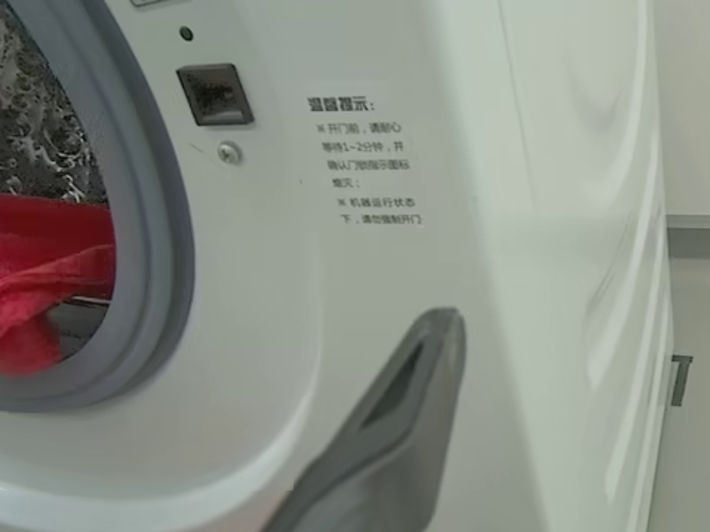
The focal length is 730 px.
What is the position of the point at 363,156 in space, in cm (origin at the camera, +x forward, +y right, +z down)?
(25.2, 0.3, -3.6)

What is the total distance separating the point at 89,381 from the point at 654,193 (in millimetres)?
473

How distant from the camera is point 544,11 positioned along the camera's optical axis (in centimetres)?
30.9

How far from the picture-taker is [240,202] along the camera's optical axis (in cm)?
31.1

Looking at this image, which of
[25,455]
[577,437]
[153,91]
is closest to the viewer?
[153,91]

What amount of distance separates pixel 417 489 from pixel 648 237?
0.57m

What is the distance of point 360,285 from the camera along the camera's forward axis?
28.1 centimetres

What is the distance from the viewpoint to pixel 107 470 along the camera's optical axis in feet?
1.52

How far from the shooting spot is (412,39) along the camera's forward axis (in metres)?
0.22

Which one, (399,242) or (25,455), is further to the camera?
(25,455)

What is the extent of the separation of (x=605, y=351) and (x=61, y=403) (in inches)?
11.67

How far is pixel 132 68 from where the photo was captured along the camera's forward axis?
300 millimetres

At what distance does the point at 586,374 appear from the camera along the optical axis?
1.237ft

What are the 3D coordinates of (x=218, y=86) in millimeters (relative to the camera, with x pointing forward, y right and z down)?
(285, -46, -63)

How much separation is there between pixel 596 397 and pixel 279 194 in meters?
0.21

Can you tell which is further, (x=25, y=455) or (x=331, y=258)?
(x=25, y=455)

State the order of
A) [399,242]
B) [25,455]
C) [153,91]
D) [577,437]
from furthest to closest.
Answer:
[25,455] → [577,437] → [153,91] → [399,242]

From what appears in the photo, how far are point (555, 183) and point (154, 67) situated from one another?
160 mm

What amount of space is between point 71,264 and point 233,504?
0.453 feet

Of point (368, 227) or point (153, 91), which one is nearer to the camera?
point (368, 227)

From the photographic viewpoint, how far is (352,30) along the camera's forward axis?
0.23 meters

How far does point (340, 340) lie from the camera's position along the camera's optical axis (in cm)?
30.1

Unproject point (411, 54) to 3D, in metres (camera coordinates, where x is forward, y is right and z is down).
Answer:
(0.227, 0.016, -0.063)
